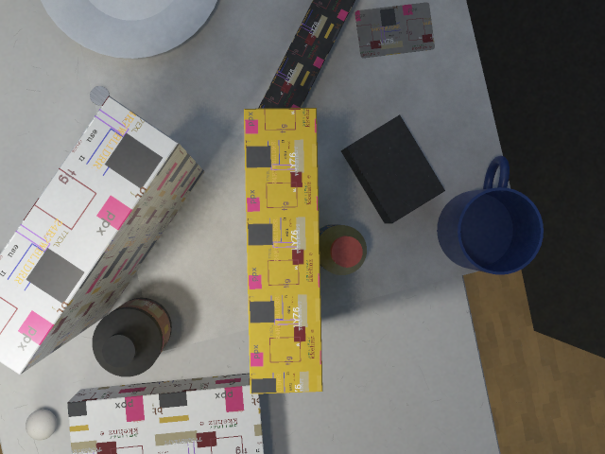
Tell me how far into the scene point column 165, row 31 sits, measured from the camera. Roughly is fine. Tell me briefly.
=> About 78 centimetres from the camera.
Tell me how far into the scene point column 538, row 196 sits, measured from the camera. Roughly is fine. Tell me briefly.
=> Maybe 141 centimetres.
Estimate the depth separation of the bottle at column 341, row 249 relative to point column 311, row 176. Roughly is fine. Tell me briefly.
=> Around 18 centimetres, I think.
Tell me the distance from the viewpoint to the coin at column 98, row 95. Roughly is fine. Answer in a sentence.
=> Its depth is about 79 centimetres.
